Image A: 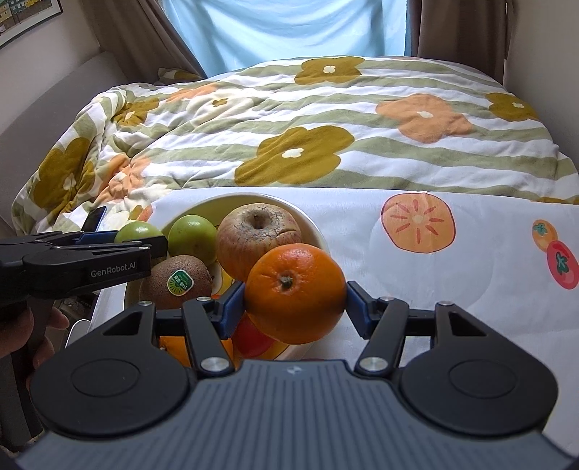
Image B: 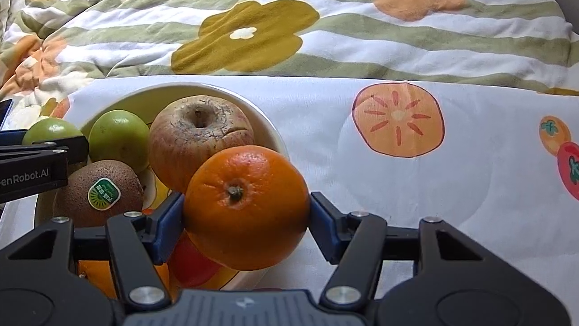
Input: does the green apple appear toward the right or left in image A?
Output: Left.
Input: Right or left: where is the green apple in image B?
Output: Left.
